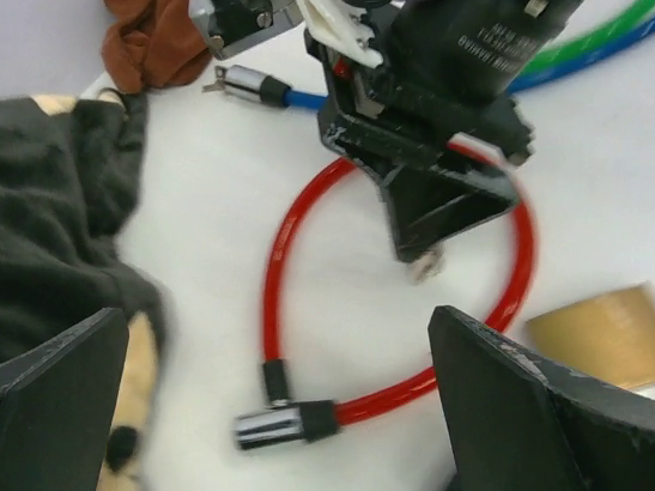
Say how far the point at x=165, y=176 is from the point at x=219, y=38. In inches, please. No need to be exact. The distance is about 11 inches.
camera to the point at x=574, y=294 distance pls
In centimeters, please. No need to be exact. Roughly 31 centimeters.
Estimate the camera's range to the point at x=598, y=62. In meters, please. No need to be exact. That's 0.39 meters.
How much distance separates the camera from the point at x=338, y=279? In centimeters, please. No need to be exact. About 35 centimeters from the camera.
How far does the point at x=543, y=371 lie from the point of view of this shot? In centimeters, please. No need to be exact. It's roughly 10 centimeters from the lens.
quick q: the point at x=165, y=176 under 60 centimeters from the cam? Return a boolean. True
